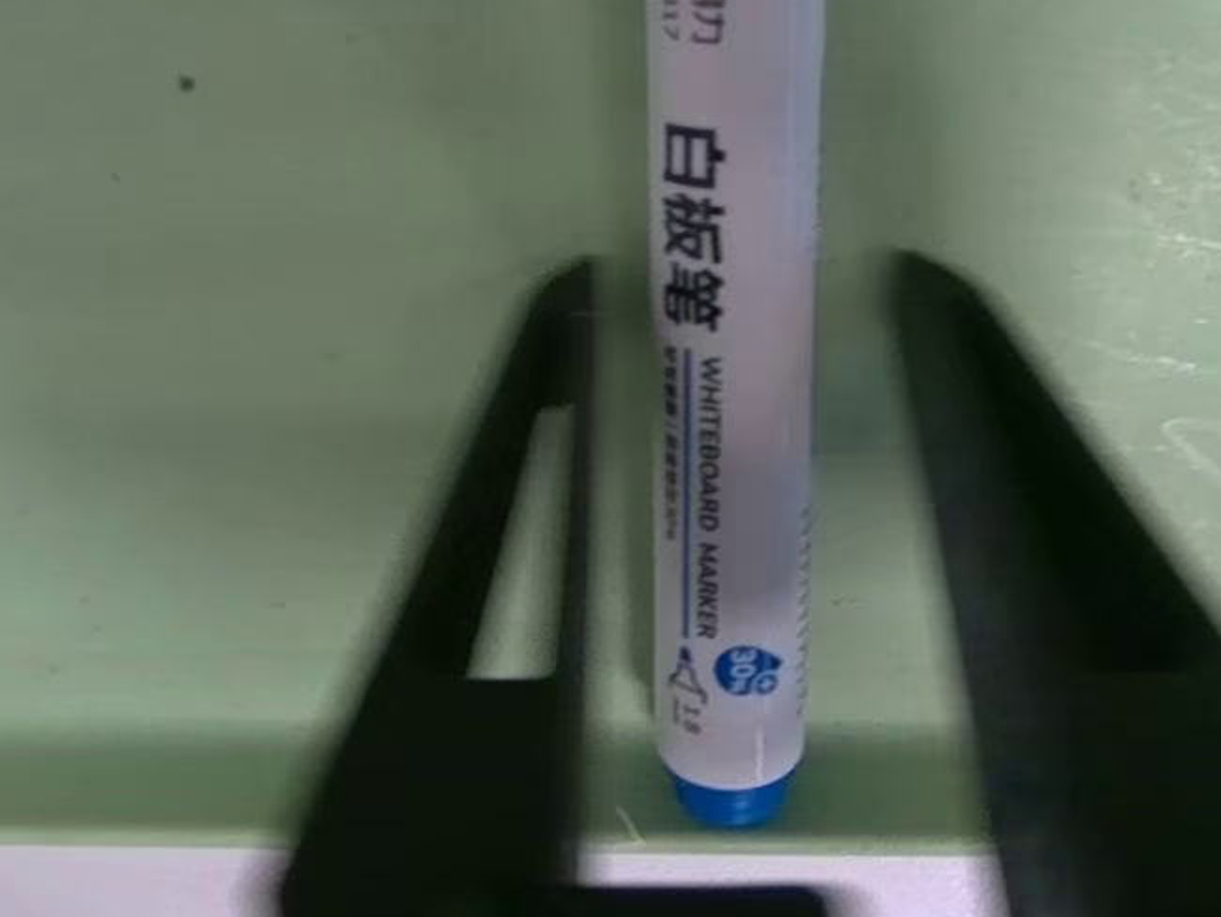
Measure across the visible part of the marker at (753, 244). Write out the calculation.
Physical size ≈ 1.5 cm
Edge pixels: (652, 244), (818, 244)
Size in pixels = 818 - 652 = 166 px
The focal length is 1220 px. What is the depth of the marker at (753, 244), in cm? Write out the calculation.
Depth = focal length × physical size / size in pixels = 1220 × 1.5 / 166 = 11.0 cm
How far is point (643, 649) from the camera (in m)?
0.14
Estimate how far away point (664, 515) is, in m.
0.12
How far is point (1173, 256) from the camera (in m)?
0.12
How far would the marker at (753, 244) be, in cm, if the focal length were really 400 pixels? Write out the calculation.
Depth = focal length × physical size / size in pixels = 400 × 1.5 / 166 = 3.6 cm
